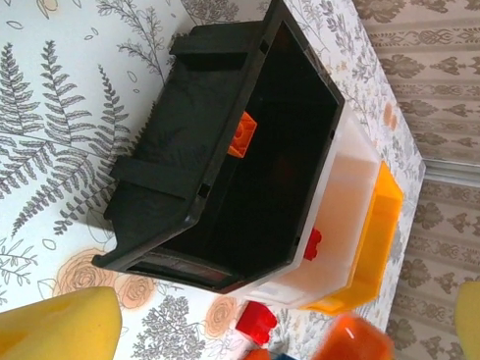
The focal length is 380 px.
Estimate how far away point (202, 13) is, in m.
0.281
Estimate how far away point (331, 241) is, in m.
0.396
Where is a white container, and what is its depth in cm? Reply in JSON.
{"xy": [341, 199], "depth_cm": 41.0}
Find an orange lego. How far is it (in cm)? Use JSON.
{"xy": [249, 130], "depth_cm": 30.7}
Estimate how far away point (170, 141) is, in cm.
23.2
